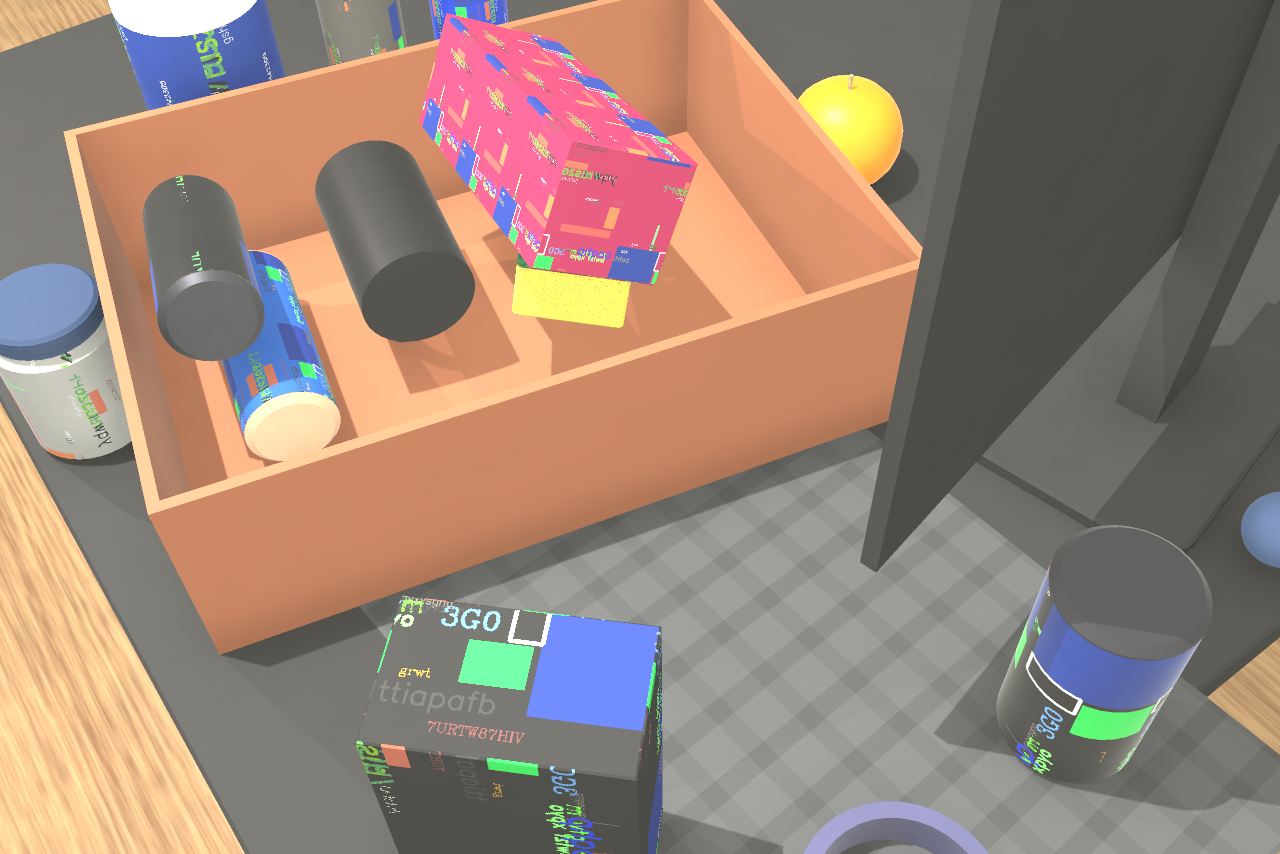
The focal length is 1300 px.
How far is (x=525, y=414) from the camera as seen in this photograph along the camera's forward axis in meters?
0.624

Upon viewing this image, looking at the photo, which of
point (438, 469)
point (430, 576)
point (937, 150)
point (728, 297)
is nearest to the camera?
point (438, 469)

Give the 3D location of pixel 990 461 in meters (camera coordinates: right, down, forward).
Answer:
(0.196, 0.019, 0.726)

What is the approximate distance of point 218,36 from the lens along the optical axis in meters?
0.759

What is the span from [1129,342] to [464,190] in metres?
0.443

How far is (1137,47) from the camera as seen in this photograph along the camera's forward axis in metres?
0.442

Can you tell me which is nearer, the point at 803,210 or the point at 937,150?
the point at 803,210

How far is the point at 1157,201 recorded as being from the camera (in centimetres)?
58.1

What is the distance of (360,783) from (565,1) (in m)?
0.675

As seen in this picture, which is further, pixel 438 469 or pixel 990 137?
pixel 438 469

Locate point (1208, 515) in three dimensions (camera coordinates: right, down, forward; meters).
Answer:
(0.305, 0.047, 0.696)

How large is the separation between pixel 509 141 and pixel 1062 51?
1.103ft

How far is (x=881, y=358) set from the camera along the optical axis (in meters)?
0.709

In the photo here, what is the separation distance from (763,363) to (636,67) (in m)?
0.299

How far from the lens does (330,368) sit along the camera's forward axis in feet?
2.580

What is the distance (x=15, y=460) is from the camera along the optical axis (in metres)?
1.526

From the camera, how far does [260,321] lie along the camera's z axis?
68.0 cm

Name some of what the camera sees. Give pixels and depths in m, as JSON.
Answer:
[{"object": "jar", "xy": [61, 361], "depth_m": 0.687}]
